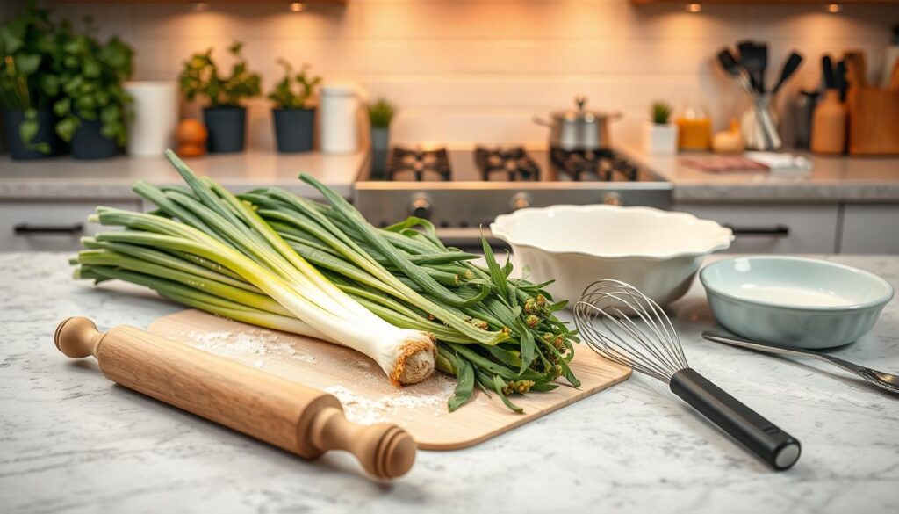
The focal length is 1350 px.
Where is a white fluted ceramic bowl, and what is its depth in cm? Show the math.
Location: (610, 247)
Edge pixels: (493, 234), (727, 247)
Size in pixels = √((727 - 493)² + (247 - 234)²) = 234 px
Real size ≈ 25.4 cm
Distance from the camera = focal length · real size / size in pixels = 1350 · 25.4 / 234 = 146.5 cm
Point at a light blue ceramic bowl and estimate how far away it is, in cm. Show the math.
Location: (794, 300)
Edge pixels: (707, 291), (883, 307)
Size in pixels = √((883 - 707)² + (307 - 291)²) = 177 px
Real size ≈ 17.5 cm
Distance from the camera = focal length · real size / size in pixels = 1350 · 17.5 / 177 = 133.5 cm
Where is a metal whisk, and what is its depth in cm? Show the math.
Location: (666, 363)
Edge pixels: (584, 294), (792, 464)
Size in pixels = √((792 - 584)² + (464 - 294)²) = 269 px
Real size ≈ 25.1 cm
Distance from the camera = focal length · real size / size in pixels = 1350 · 25.1 / 269 = 126.0 cm
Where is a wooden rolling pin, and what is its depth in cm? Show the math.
Location: (236, 396)
Edge pixels: (56, 331), (414, 458)
Size in pixels = √((414 - 56)² + (458 - 331)²) = 380 px
Real size ≈ 30.8 cm
Distance from the camera = focal length · real size / size in pixels = 1350 · 30.8 / 380 = 109.4 cm
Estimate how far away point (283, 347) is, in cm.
129.1
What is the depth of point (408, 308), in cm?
124.2
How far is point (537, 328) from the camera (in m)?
1.200
